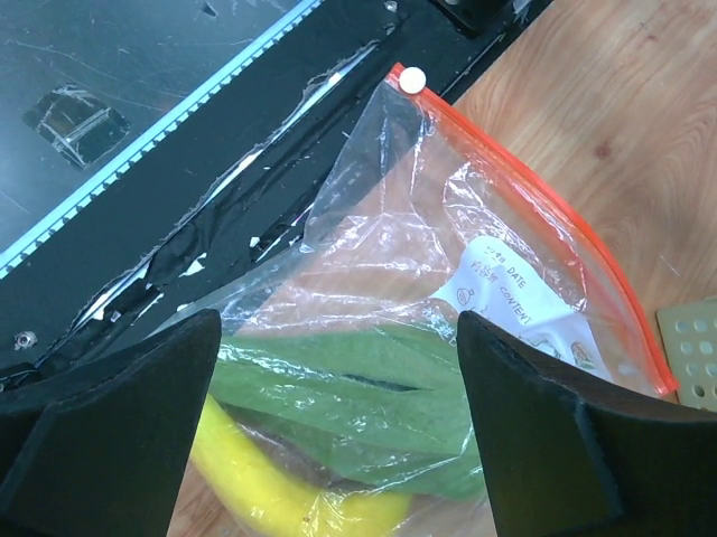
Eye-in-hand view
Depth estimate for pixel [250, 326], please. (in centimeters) 28.5
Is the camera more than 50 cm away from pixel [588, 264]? No
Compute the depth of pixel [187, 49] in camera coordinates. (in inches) 12.5
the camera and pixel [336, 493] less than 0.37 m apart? Yes
